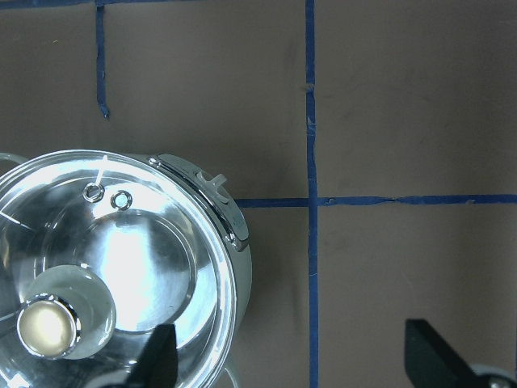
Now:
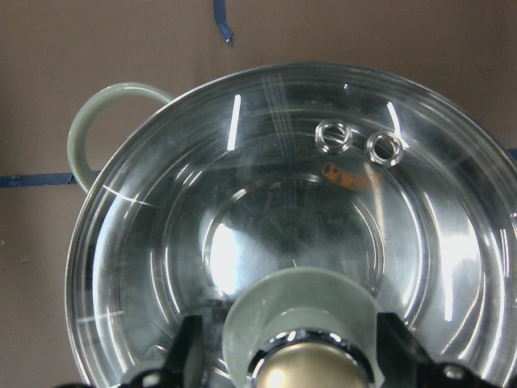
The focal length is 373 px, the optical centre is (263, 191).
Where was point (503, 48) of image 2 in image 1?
[294, 129]
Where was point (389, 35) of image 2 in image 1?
[216, 117]
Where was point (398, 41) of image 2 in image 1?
[222, 121]
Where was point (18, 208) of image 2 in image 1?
out of view
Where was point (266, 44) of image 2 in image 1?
[132, 120]
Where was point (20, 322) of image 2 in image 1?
out of view
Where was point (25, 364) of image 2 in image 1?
out of view
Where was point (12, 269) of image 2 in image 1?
out of view
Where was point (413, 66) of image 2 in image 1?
[232, 139]
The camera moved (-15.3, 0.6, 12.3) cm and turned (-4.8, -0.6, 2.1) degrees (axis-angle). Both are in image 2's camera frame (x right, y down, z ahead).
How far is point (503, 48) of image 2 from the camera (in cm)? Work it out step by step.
In image 1: (294, 129)
Lens distortion: small
Without the rotation = (294, 129) rotated by (4.8, 0.6, -2.1) degrees = (296, 95)
Shift in x = 296 − 503 = -207 px
Pixels from centre = 296 − 263 = 33 px
Depth = (focal length × move right − pixels from centre × move ahead) ÷ shift = (373 × (-15.3) − 33 × 12.3) ÷ (-207) = (-5706.9 − 405.9) ÷ (-207) = -6112.8 ÷ (-207) = 29.5 cm
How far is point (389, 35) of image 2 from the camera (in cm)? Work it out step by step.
In image 1: (216, 117)
Lens distortion: small
Without the rotation = (216, 117) rotated by (4.8, 0.6, -2.1) degrees = (216, 86)
Shift in x = 216 − 389 = -173 px
Pixels from centre = 216 − 263 = -47 px
Depth = (focal length × move right − pixels from centre × move ahead) ÷ shift = (373 × (-15.3) − (-47) × 12.3) ÷ (-173) = (-5706.9 − (-578.1)) ÷ (-173) = -5128.8 ÷ (-173) = 29.6 cm
